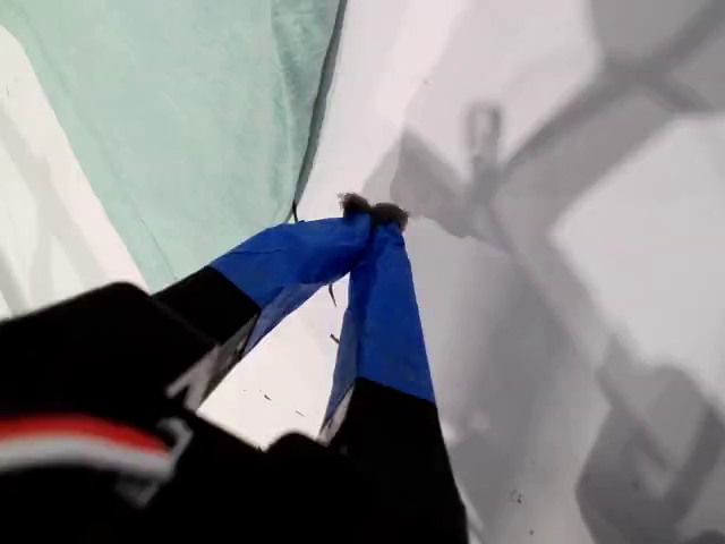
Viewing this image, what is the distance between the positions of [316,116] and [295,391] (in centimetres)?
14.5

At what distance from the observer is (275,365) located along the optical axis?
29.5 centimetres

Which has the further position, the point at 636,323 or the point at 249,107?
the point at 249,107

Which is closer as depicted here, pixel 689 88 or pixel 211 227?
pixel 689 88

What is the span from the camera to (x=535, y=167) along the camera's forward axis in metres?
0.157

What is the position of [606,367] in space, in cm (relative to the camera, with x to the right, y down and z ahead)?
(7.2, 2.8, 16.2)

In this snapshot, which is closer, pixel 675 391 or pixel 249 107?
pixel 675 391

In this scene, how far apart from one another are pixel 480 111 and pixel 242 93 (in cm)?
11.5

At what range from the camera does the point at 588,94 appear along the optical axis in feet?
0.463

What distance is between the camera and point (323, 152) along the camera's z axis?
217mm

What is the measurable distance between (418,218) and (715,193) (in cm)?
8.9

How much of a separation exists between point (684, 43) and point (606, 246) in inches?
2.03

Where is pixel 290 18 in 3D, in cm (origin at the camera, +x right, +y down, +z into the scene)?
(-2.4, -8.9, 19.7)

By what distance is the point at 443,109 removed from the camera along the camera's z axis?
17.2cm

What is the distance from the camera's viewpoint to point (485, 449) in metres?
0.204

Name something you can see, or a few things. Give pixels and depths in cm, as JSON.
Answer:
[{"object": "shirt", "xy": [169, 113], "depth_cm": 28.5}]

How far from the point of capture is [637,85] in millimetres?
132

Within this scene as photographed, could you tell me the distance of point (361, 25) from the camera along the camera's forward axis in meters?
0.185
